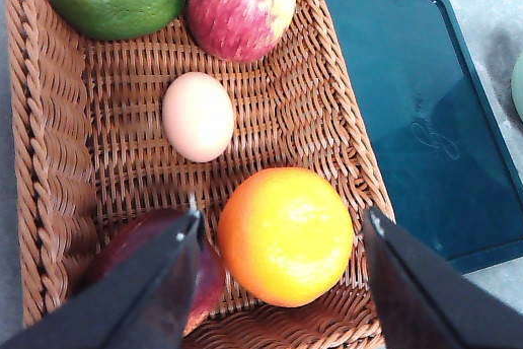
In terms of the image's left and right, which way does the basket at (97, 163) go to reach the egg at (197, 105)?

right

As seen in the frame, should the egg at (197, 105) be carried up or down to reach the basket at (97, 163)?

down

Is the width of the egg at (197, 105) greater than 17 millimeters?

yes

